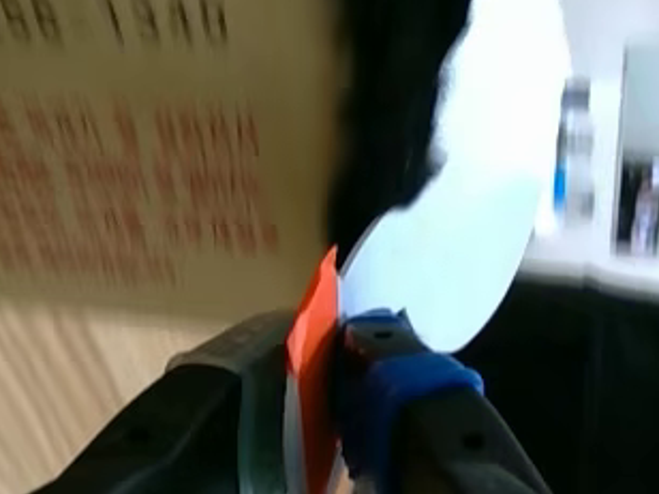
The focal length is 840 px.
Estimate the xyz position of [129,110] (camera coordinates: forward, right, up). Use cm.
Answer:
(12.8, -2.9, 2.0)

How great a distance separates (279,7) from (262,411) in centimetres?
5.0

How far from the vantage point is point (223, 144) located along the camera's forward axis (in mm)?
127

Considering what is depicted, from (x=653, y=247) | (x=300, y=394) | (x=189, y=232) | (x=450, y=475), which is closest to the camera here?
(x=450, y=475)

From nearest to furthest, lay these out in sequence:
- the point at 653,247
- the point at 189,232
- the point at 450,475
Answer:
1. the point at 450,475
2. the point at 189,232
3. the point at 653,247

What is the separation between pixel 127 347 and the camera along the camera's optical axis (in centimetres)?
26.8

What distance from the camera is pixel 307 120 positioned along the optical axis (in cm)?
12.0

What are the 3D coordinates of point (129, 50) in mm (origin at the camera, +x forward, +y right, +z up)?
(120, -27, 27)

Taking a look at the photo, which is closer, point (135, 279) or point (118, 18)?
point (118, 18)

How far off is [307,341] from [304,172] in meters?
0.03

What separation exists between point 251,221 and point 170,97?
0.02 m

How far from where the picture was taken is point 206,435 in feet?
0.30

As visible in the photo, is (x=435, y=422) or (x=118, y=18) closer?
(x=435, y=422)

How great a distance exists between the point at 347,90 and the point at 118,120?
3.7 cm

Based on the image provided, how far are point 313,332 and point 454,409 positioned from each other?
26mm

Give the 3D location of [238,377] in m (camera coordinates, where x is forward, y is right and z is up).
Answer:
(0.100, -0.011, -0.016)

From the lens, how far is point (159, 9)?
4.49 inches

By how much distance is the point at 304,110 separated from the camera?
4.66 inches

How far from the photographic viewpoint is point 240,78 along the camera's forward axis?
11.8cm

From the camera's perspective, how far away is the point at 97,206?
14.4cm

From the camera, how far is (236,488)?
0.10 metres

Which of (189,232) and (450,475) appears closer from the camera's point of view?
(450,475)

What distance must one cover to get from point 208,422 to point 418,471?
24 mm
